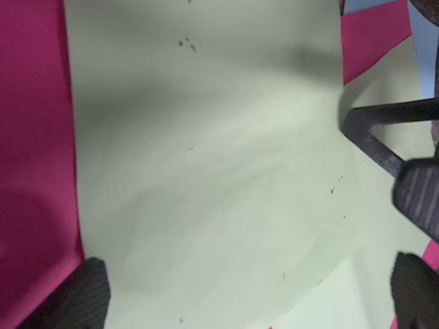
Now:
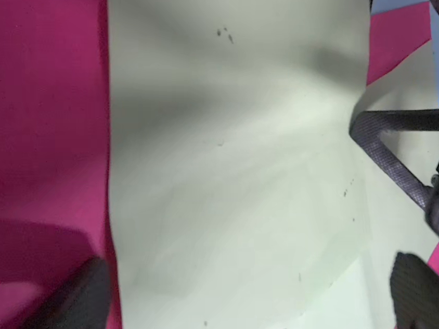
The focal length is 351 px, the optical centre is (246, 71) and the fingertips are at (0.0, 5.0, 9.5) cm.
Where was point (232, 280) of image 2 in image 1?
[209, 279]
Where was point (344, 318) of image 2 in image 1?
[333, 315]
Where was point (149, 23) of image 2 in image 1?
[109, 36]
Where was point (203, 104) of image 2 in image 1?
[169, 113]
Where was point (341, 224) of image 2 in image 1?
[329, 222]
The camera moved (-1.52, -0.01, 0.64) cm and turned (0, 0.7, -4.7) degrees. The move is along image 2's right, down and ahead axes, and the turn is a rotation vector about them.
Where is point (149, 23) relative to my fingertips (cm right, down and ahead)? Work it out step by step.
Match in image 1: (109, 36)
Lens distortion: small
With the camera's turn undone = (109, 36) rotated by (0, -0.7, 4.7) degrees = (107, 24)
Disparity in x = 107 − 149 = -42 px
Pixels from centre = 107 − 246 = -139 px
Depth = (focal length × move right − pixels from centre × move ahead) / disparity = (351 × (-1.52) − (-139) × 0.64) / (-42) = (-533.52 − (-88.96)) / (-42) = -444.56 / (-42) = 10.6 cm
Right of the camera = (x − centre x) × depth / focal length = (149 − 246) × 10.6 / 351 = -2.9 cm
Down from the camera = (y − centre y) × depth / focal length = (23 − 71) × 10.6 / 351 = -1.4 cm
From the fingertips = (right, down, depth) − fingertips = (-2.9, -1.4, 10.6) − (0.0, 5.0, 9.5) = (-2.9, -6.4, 1.1) cm
Between the fingers? no
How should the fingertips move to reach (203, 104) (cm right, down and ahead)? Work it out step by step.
Match in image 1: (169, 113)
Lens distortion: small
With the camera's turn undone = (169, 113) rotated by (0, -0.7, 4.7) degrees = (161, 106)
Disparity in x = 161 − 203 = -42 px
Pixels from centre = 161 − 246 = -85 px
Depth = (focal length × move right − pixels from centre × move ahead) / disparity = (351 × (-1.52) − (-85) × 0.64) / (-42) = (-533.52 − (-54.4)) / (-42) = -479.12 / (-42) = 11.4 cm
Right of the camera = (x − centre x) × depth / focal length = (203 − 246) × 11.4 / 351 = -1.4 cm
Down from the camera = (y − centre y) × depth / focal length = (104 − 71) × 11.4 / 351 = 1.1 cm
From the fingertips = (right, down, depth) − fingertips = (-1.4, 1.1, 11.4) − (0.0, 5.0, 9.5) = (-1.4, -3.9, 1.9) cm
Between the fingers? no
